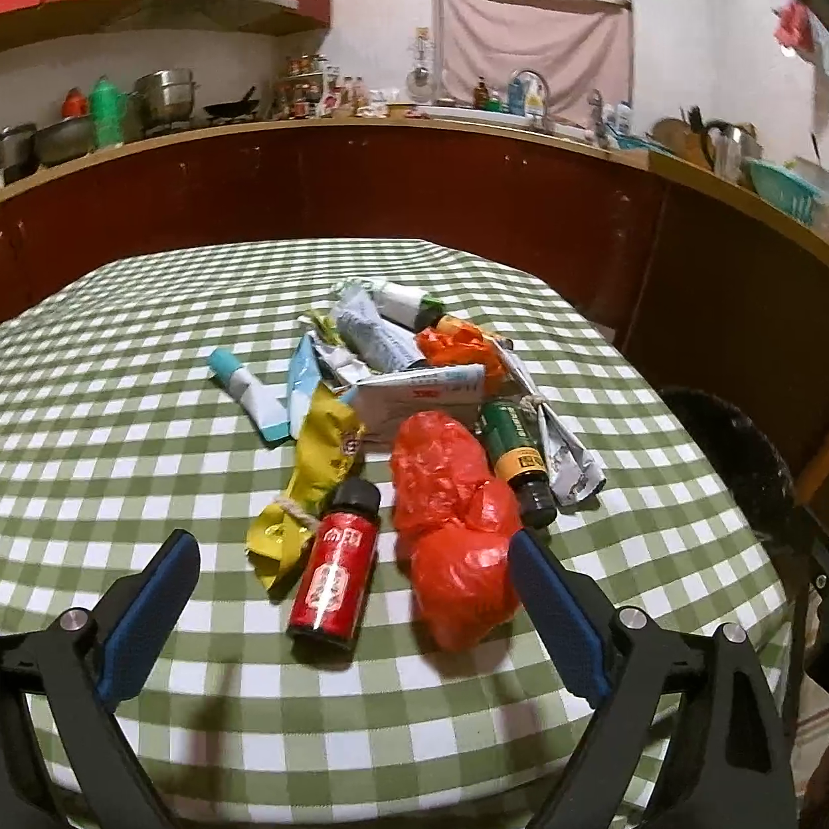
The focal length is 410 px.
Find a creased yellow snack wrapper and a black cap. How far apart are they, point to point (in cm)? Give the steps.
Creased yellow snack wrapper: pixel (330, 436), depth ≈ 18.6 cm
Black cap: pixel (356, 493), depth ≈ 17.3 cm
Gap across the image ≈ 2.7 cm
Depth gap = 18.6 - 17.3 = 1.3 cm
Total distance = sqrt(gap across the image^2 + depth gap^2) = sqrt(2.7^2 + 1.3^2) = 3.0 cm
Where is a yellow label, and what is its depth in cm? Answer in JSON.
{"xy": [519, 460], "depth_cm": 17.9}
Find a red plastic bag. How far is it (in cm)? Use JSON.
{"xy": [456, 517], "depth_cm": 14.6}
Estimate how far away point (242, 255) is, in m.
0.51
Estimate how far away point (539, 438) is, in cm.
21.1
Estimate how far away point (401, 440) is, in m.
0.18
